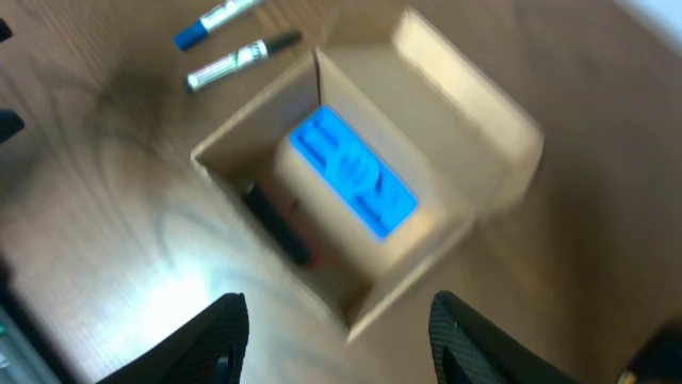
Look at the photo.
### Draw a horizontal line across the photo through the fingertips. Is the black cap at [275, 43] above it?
Yes.

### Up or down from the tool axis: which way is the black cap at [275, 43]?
Move the gripper up.

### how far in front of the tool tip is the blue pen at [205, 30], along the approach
Around 0.359 m forward.

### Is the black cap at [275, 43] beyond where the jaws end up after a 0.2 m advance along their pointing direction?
Yes.

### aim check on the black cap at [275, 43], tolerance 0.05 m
No.

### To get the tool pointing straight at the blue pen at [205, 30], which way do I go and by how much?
Roughly 0.154 m left and 0.075 m up.

